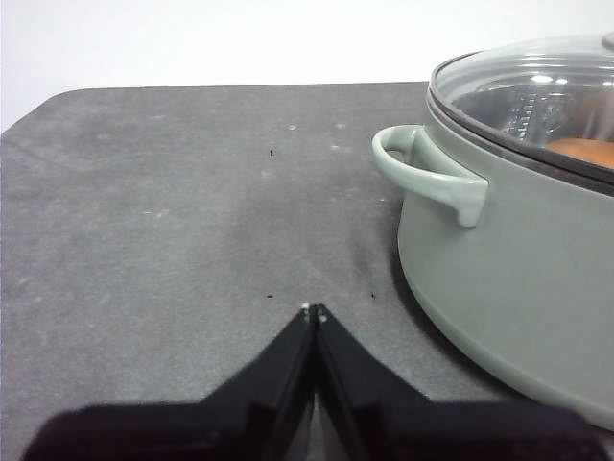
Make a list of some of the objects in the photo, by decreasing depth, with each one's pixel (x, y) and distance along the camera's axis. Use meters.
- glass lid: [551, 101], 0.315 m
- green pot: [506, 239], 0.196 m

